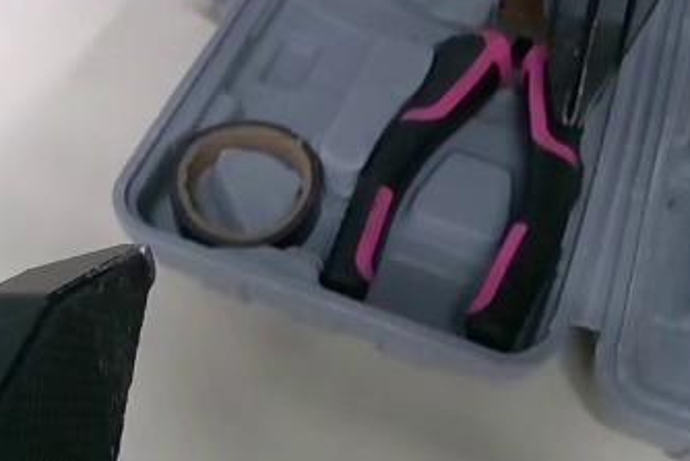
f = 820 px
1. How much is the width of the black tape roll at (248, 137)?
roughly 1.6 inches
2. Work out how far the black tape roll at (248, 137) is from the camera's viewpoint.
roughly 9.2 inches
